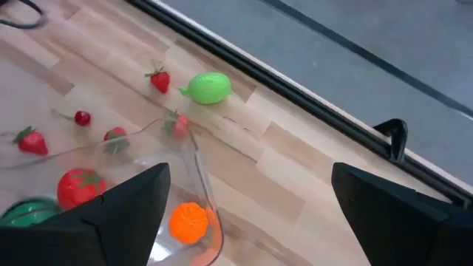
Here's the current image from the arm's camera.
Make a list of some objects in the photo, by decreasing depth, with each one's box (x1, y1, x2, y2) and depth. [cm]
red strawberry: [163, 111, 188, 138]; 39.0 cm
red strawberry: [145, 67, 170, 94]; 38.6 cm
green round object: [180, 72, 231, 104]; 37.5 cm
red strawberry: [103, 127, 130, 155]; 36.5 cm
clear plastic container: [0, 119, 223, 265]; 36.1 cm
red cherry: [74, 111, 92, 126]; 35.6 cm
red strawberry: [13, 126, 48, 155]; 32.6 cm
orange tangerine: [169, 202, 208, 244]; 31.3 cm
red tomato: [57, 168, 106, 210]; 29.4 cm
green round object: [0, 197, 61, 227]; 27.3 cm

